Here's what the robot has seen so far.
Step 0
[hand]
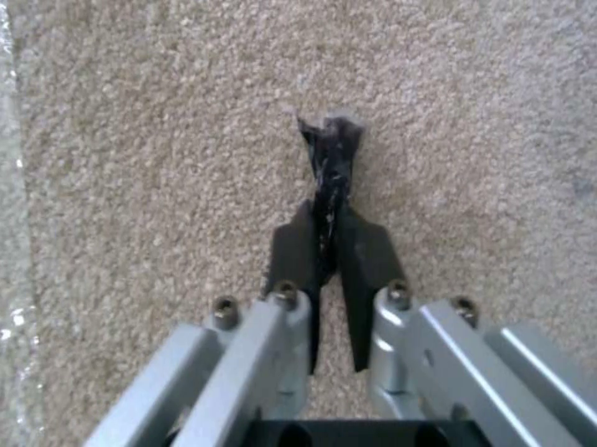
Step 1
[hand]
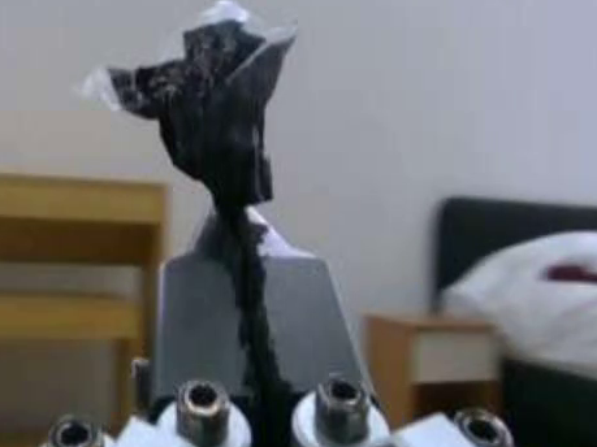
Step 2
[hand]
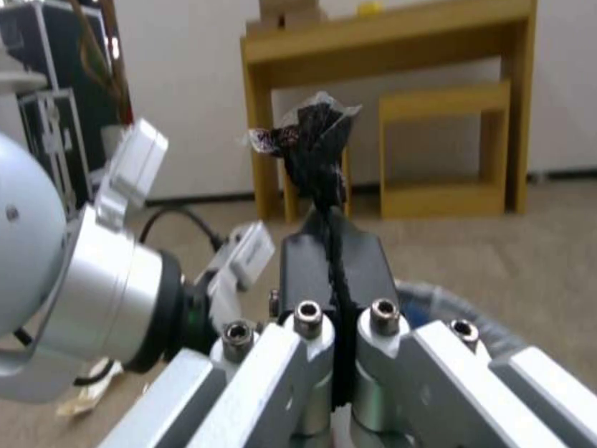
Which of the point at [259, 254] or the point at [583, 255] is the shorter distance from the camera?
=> point at [259, 254]
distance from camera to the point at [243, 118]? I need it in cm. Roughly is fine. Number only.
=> 225
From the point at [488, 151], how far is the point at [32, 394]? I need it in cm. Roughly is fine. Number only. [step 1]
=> 222
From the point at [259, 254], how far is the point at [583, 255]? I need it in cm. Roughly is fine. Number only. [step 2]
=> 148
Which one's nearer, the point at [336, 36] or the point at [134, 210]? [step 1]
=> point at [134, 210]
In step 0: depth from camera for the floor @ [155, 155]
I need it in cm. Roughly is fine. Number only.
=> 13
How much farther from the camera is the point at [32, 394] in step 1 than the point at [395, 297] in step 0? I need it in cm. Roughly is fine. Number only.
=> 219
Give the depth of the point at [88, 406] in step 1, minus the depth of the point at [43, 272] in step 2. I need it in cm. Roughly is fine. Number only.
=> 211
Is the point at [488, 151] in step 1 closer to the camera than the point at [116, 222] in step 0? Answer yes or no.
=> No
